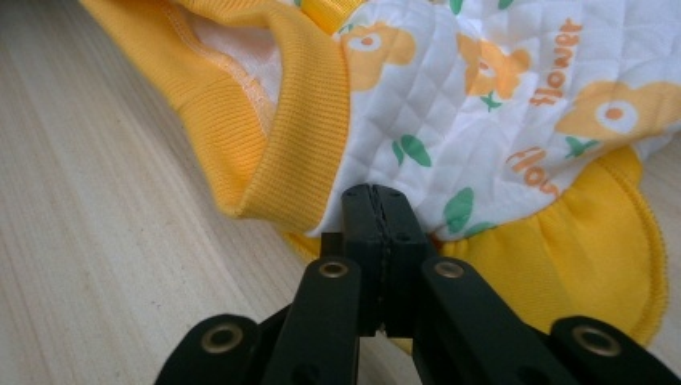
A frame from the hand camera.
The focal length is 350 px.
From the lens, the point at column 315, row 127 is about 8.4cm away.
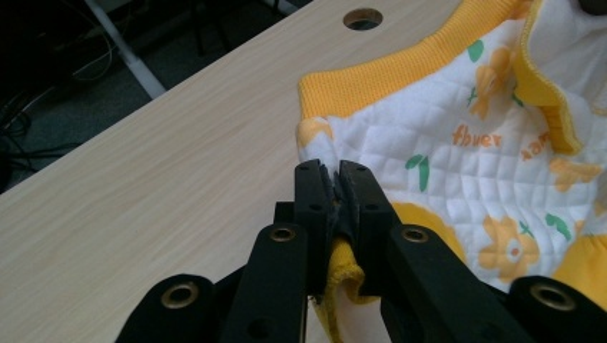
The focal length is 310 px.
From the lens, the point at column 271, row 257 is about 6.3cm away.
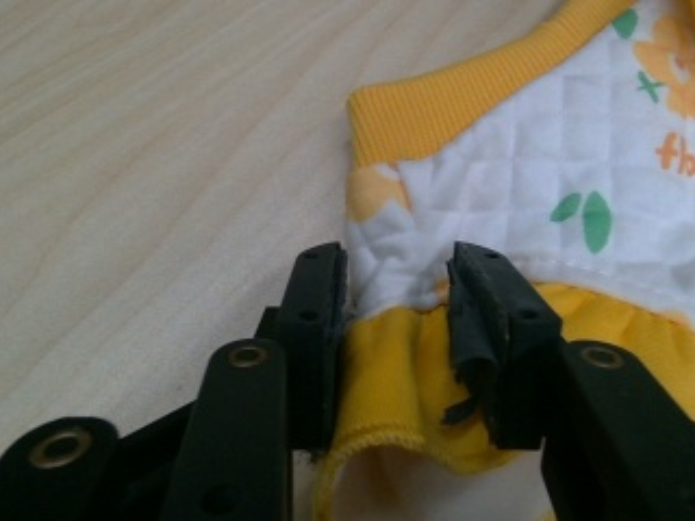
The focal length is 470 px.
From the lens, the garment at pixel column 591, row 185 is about 10.4cm away.
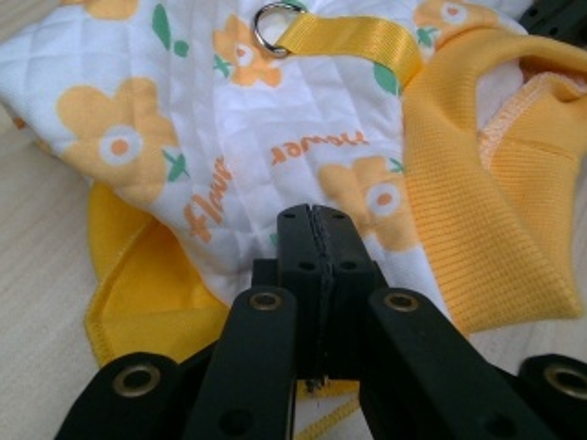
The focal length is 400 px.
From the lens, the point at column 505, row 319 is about 9.1cm away.
